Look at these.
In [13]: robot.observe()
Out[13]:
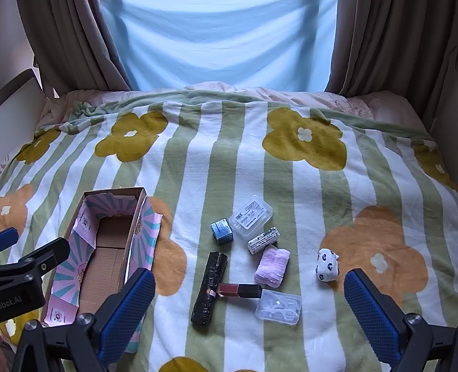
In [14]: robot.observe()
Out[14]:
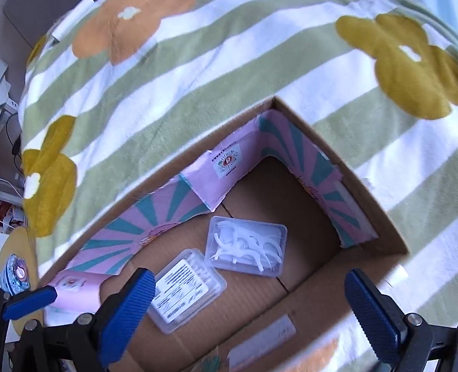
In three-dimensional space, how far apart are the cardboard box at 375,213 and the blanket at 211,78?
Around 267 mm.
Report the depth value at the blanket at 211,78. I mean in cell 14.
About 291 mm.
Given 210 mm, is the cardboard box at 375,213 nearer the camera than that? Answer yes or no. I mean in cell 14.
Yes.
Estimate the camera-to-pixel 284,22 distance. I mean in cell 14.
I'd estimate 280 mm.
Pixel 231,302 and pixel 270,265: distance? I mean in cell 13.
approx 104 mm
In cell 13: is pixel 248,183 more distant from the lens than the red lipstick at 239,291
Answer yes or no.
Yes.
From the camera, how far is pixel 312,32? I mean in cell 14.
264 mm.
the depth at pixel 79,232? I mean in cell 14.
Roughly 270 mm from the viewpoint.
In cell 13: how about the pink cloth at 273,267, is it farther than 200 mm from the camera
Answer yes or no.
Yes.
